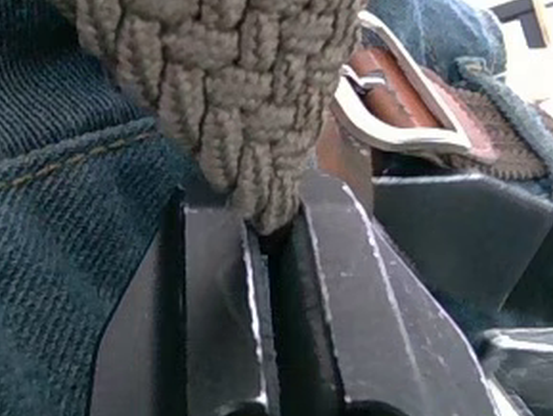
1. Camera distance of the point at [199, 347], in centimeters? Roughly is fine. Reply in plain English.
Measured from the camera, the point at [199, 347] is 7 centimeters away.
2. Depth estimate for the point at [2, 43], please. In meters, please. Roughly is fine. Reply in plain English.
The point at [2, 43] has a depth from the camera of 0.10 meters.
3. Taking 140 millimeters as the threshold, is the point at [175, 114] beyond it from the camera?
no
